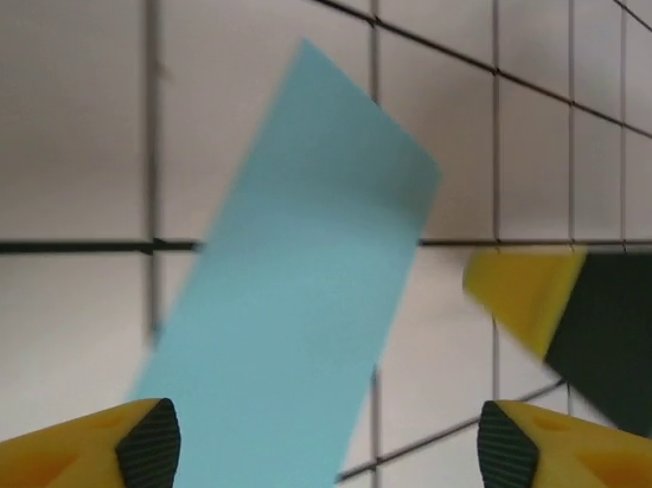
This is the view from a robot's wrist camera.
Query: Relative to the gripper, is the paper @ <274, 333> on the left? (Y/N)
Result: Y
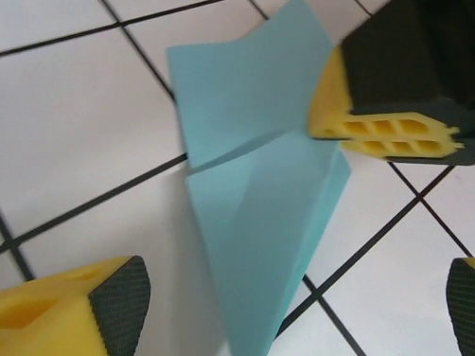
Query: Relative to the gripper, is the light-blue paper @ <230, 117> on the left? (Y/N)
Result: Y
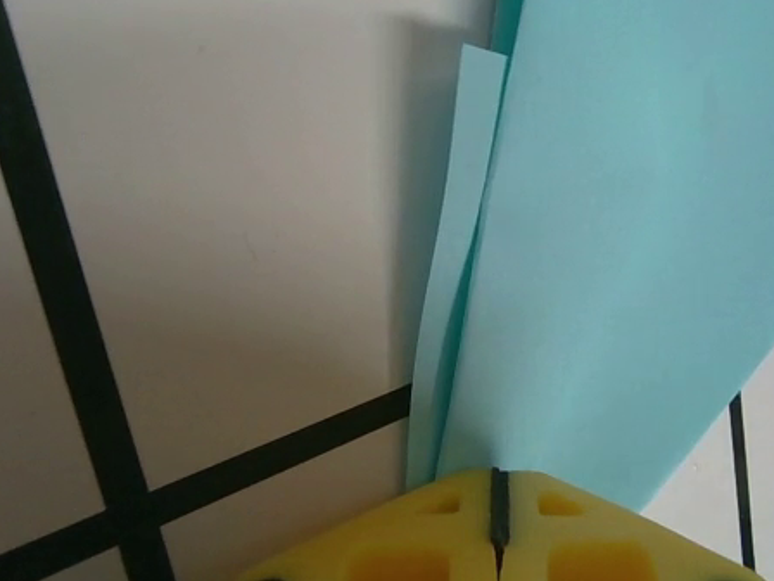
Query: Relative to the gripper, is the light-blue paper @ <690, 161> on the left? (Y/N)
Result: N
